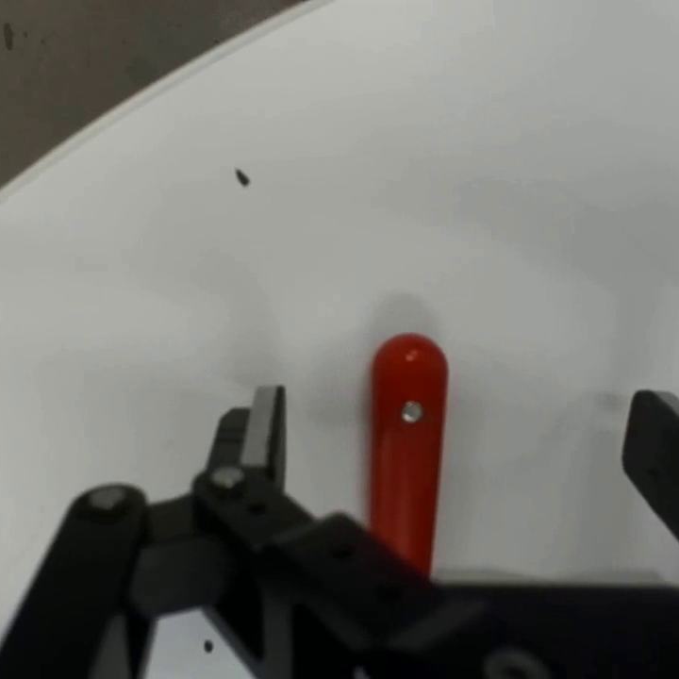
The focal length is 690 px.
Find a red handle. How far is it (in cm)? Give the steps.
Position in the image: (407, 454)
Edges: (368, 454), (441, 455)
Size in the image = sqrt((441 - 368)^2 + (455 - 454)^2) = 73 px
Physical size ≈ 1.7 cm
Distance from the camera = focal length * physical size / size in the image = 690 * 1.7 / 73 = 16.1 cm
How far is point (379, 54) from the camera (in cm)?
15.6
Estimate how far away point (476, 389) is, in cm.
16.9
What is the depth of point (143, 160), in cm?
15.9
